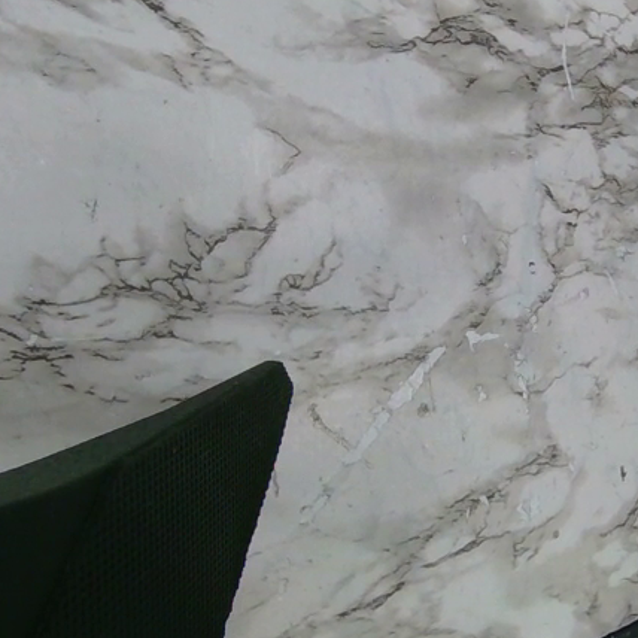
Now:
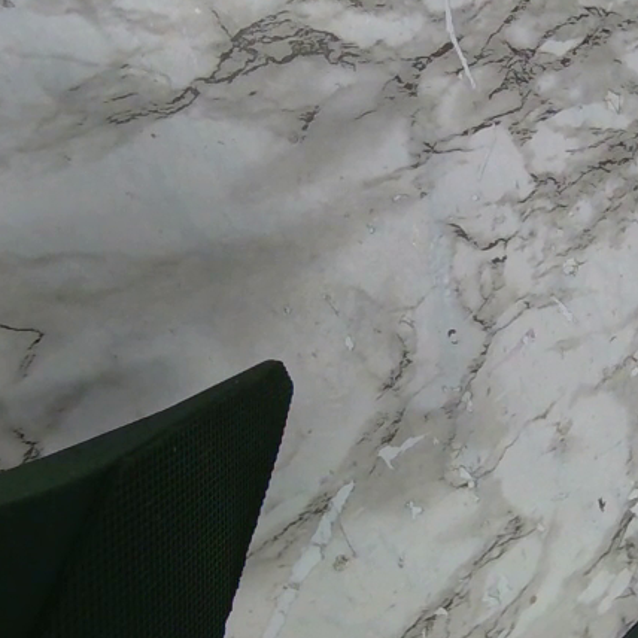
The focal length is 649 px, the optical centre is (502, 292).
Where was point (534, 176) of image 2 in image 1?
[604, 174]
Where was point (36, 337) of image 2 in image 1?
[296, 152]
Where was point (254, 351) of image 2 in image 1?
[405, 217]
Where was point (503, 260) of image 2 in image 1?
[574, 225]
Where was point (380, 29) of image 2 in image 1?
[522, 43]
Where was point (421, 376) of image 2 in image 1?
[505, 287]
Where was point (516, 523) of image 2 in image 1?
[553, 451]
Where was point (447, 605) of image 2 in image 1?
[490, 497]
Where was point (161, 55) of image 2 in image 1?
[402, 18]
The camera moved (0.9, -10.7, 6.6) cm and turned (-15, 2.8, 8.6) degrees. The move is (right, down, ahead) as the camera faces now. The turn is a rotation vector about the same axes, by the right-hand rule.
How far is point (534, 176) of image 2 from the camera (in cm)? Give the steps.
In image 1: (604, 174)
Lens distortion: small
With the camera's turn undone = (604, 174) rotated by (15, -2.8, -8.6) degrees = (546, -26)
Shift in y = -26 - 176 = -202 px
Pixels from centre = -26 - 292 = -318 px
Depth = (focal length * move down - pixels from centre * move ahead) / shift = (649 * (-10.7) - (-318) * 6.6) / (-202) = (-6944.3 - (-2098.8)) / (-202) = -4845.5 / (-202) = 24.0 cm
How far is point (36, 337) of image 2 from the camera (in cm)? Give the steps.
In image 1: (296, 152)
Lens distortion: small
With the camera's turn undone = (296, 152) rotated by (15, -2.8, -8.6) degrees = (205, -5)
Shift in y = -5 - 337 = -342 px
Pixels from centre = -5 - 292 = -297 px
Depth = (focal length * move down - pixels from centre * move ahead) / shift = (649 * (-10.7) - (-297) * 6.6) / (-342) = (-6944.3 - (-1960.2)) / (-342) = -4984.1 / (-342) = 14.6 cm
